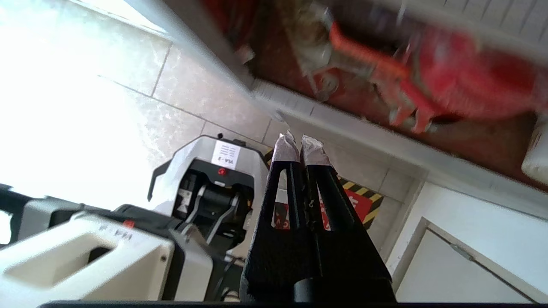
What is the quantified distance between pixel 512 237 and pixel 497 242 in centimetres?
5.0

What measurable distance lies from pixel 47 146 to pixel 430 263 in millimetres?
1953

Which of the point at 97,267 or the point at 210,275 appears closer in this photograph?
the point at 97,267

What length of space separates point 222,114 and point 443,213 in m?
1.048

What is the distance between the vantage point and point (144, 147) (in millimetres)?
1462

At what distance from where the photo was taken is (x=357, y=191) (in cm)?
132.2

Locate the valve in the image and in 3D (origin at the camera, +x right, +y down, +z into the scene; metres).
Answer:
(462,81), at (0.131, -0.054, 0.197)

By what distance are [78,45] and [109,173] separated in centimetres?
69.0

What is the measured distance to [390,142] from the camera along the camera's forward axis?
0.374 meters

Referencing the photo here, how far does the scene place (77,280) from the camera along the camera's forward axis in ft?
1.162

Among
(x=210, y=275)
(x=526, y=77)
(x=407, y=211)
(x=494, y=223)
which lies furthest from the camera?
(x=407, y=211)

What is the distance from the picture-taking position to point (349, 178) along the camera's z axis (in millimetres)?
1326

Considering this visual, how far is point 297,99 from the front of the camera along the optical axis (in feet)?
1.260

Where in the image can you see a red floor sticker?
(355, 205)

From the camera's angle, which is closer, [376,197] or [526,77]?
[526,77]

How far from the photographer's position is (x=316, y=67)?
37.5 cm

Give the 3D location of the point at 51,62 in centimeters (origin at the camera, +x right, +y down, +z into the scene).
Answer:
(-119.9, -50.7, 148.7)

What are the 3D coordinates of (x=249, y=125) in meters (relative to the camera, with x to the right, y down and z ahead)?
(-0.128, -0.154, 1.385)

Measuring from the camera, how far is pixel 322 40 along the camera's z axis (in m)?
0.319
